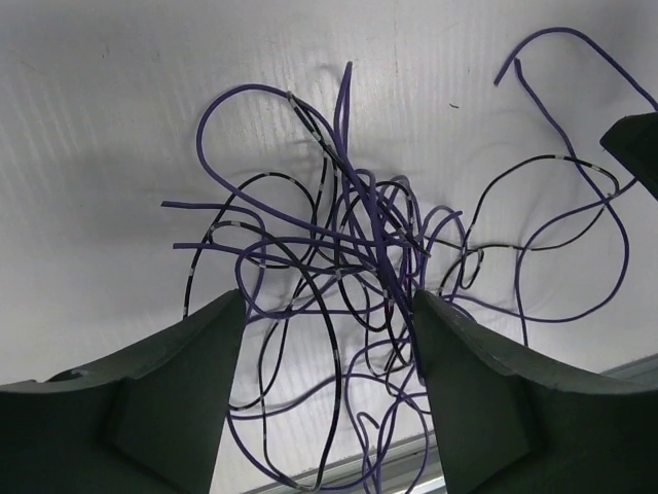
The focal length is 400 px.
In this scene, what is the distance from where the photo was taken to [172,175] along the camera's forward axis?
153 millimetres

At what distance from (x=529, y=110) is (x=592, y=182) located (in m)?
0.059

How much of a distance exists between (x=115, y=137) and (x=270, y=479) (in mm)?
187

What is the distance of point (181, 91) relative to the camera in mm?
144

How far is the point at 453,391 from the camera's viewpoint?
0.099m

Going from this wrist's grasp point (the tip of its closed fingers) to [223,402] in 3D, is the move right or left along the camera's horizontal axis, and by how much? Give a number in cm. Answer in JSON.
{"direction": "left", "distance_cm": 2.8}

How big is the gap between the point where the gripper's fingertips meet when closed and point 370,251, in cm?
4.3

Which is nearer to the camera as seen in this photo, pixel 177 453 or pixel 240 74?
pixel 177 453

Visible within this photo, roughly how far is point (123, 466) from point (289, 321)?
0.122 m

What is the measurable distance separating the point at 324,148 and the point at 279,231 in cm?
3.9

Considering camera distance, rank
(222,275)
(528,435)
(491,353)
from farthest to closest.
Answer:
(222,275)
(491,353)
(528,435)

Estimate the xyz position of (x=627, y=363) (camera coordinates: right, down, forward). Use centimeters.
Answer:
(21.1, 7.1, 26.5)

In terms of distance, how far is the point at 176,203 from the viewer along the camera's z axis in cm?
15.7

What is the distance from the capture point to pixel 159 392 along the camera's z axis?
3.09 inches

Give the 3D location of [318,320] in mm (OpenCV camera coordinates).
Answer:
(-1, 30, 191)

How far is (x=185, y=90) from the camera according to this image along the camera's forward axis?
144 mm

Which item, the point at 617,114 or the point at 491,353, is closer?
the point at 491,353

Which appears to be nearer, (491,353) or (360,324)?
(491,353)

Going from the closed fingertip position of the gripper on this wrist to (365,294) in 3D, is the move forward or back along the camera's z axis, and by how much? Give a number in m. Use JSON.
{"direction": "forward", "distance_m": 0.044}

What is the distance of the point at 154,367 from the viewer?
8.0cm

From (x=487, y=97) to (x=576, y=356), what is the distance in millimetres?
176

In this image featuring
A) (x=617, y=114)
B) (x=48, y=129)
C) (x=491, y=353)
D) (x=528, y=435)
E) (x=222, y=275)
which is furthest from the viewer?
(x=617, y=114)

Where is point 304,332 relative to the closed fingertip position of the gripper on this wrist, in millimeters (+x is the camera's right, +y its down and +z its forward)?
(-6, 18, 42)

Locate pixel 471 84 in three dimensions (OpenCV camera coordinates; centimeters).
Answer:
(6.6, -7.5, 16.9)

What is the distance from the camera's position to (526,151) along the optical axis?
18.7 centimetres

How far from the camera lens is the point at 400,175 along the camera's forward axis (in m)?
0.176

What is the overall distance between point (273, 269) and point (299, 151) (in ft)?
0.169
